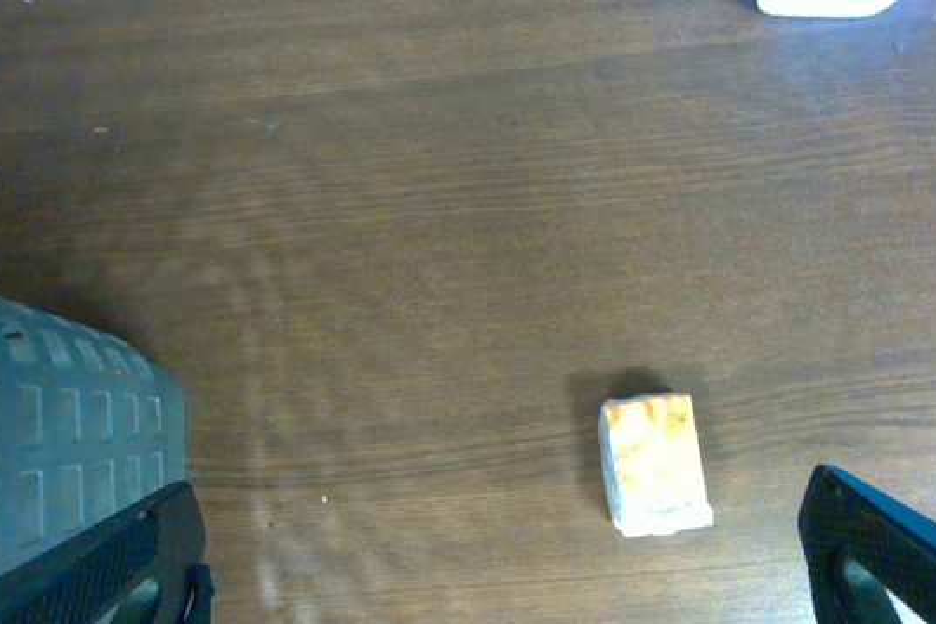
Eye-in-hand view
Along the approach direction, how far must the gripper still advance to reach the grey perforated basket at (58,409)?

approximately 0.126 metres

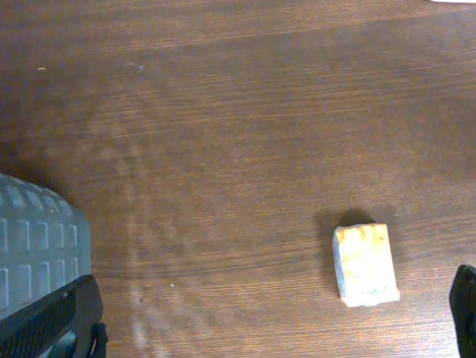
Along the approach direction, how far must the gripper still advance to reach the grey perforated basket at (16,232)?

approximately 0.126 metres

